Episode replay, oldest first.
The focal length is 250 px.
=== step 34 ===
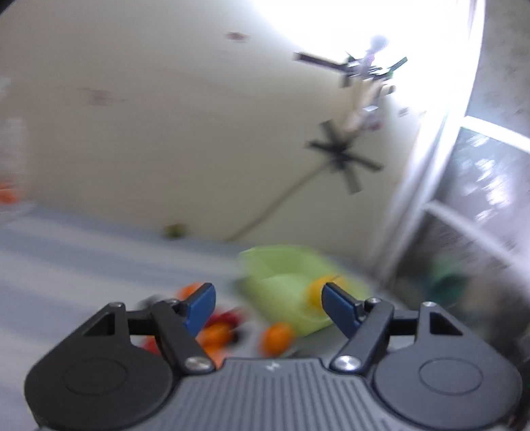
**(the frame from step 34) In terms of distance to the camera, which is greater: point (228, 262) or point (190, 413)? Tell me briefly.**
My answer is point (228, 262).

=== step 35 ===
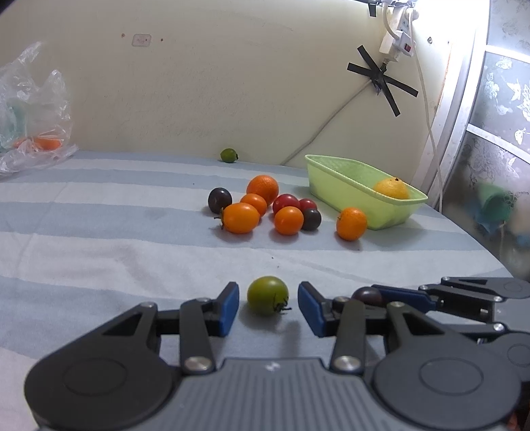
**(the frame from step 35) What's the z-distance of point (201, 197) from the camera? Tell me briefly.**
About 29.4 cm from the camera.

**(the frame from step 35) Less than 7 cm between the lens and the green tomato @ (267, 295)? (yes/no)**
no

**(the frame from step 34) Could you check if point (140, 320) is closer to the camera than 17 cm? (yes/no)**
yes

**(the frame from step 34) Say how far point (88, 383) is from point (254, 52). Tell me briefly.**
I get 48.7 cm.

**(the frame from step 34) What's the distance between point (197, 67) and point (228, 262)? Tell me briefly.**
Looks like 34.8 cm.

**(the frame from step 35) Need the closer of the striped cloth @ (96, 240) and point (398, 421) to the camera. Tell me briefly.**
Point (398, 421) is closer.

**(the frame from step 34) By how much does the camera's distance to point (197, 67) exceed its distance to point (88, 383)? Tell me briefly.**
It's 33.2 cm deeper.

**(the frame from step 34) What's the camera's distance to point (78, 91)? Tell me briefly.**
About 30.4 cm from the camera.

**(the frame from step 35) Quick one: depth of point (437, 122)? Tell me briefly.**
Looks like 56.9 cm.

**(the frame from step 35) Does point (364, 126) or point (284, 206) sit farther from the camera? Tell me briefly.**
Point (364, 126), I'd say.

